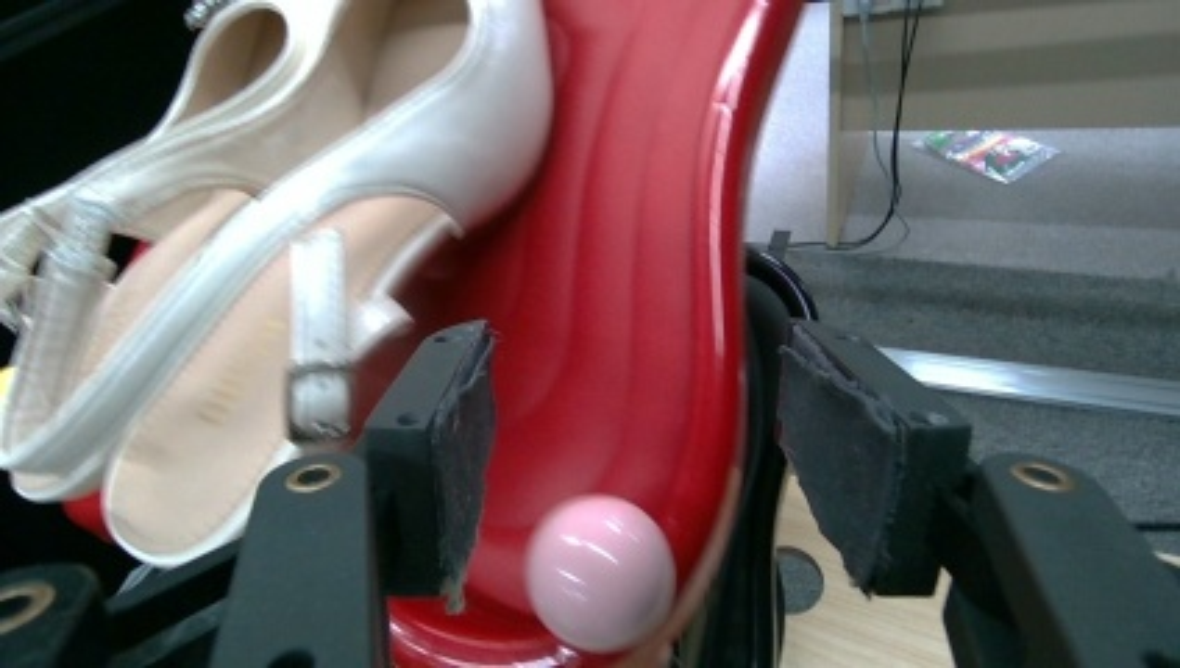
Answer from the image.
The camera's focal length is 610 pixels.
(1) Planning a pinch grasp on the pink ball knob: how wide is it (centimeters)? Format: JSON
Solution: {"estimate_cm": 3.2}
